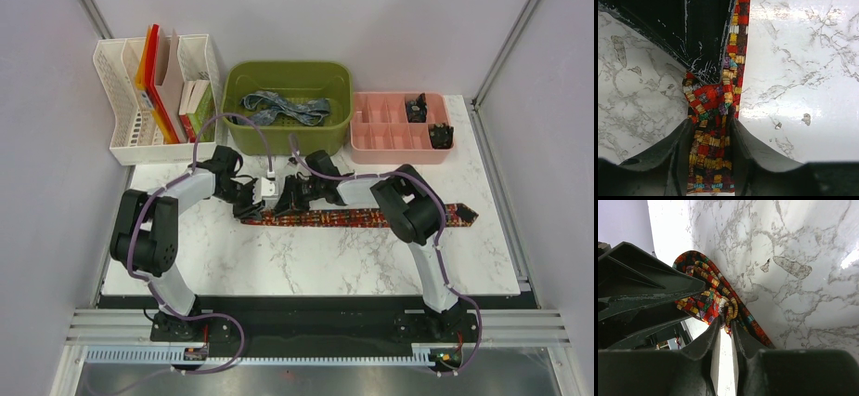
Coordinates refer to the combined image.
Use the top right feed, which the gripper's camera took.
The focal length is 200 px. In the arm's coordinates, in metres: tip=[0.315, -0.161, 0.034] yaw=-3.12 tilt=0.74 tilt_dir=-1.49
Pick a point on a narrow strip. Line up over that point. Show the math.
Narrow strip: pixel (708, 164)
Where the gripper would land: (710, 121)
Offset right in the image: about -0.002 m
Offset up in the image: about -0.028 m
Image right, in the arm's axes = (cos(yaw), sin(yaw)) = (cos(-3.12), sin(-3.12)) = (-1.000, -0.022)
Image up, in the arm's axes = (-sin(yaw), cos(yaw)) = (0.022, -1.000)
Move = offset right * image right + offset up * image up = -0.002 * (-1.000, -0.022) + (-0.028) * (0.022, -1.000) = (0.001, 0.028) m
New position = tip + move = (0.315, -0.161) + (0.001, 0.028) = (0.316, -0.133) m
Distance to move = sqrt(0.001^2 + 0.028^2) = 0.028 m
Lined up to begin with (within 0.02 m)? 0.028 >= 0.02, so no
